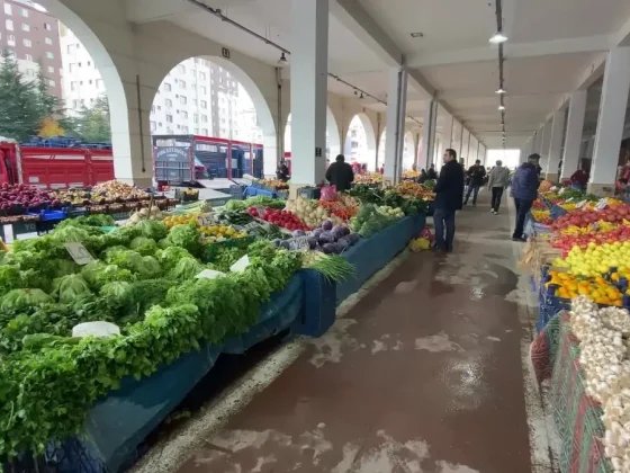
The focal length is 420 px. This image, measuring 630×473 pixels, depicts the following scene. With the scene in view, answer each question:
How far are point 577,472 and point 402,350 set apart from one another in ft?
6.37

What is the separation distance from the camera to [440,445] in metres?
2.50

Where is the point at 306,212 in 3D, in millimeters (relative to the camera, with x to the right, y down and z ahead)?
(-114, -342, 5970)

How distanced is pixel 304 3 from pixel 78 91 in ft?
186

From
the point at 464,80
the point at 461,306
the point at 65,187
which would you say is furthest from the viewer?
the point at 464,80

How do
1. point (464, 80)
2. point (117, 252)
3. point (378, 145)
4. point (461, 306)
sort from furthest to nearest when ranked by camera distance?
point (378, 145)
point (464, 80)
point (461, 306)
point (117, 252)

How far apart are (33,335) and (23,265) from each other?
1020 millimetres

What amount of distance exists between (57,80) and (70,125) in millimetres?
32365

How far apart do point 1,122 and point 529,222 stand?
27.4 metres

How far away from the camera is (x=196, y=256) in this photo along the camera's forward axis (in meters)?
3.92

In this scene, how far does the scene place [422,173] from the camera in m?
16.3

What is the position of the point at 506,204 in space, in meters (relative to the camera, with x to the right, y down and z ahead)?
(7.86, -1.31, 17.02)

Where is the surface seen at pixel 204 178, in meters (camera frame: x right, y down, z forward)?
(-4.41, -2.31, 16.94)

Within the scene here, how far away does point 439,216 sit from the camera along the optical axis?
7.71 m

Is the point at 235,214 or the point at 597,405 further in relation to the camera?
the point at 235,214

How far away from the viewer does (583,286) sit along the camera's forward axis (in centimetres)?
312

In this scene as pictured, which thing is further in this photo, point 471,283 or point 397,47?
point 397,47

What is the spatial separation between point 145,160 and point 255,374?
28.6ft

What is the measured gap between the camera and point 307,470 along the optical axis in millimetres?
2328

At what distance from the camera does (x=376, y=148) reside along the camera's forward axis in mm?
26232

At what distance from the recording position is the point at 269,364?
3476mm

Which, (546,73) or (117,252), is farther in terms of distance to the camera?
(546,73)

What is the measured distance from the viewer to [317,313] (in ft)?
12.8
